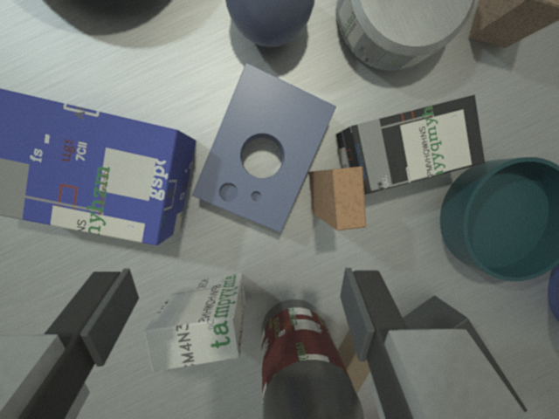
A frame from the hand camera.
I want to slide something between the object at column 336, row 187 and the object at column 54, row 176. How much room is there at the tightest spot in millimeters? 88 millimeters
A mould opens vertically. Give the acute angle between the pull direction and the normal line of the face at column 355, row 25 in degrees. 89 degrees
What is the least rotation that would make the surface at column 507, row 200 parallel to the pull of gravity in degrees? 90 degrees
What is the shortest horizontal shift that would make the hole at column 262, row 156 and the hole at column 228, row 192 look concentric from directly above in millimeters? 34 millimeters
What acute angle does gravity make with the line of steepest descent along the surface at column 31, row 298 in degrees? 90 degrees
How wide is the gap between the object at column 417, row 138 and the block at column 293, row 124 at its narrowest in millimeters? 12 millimeters
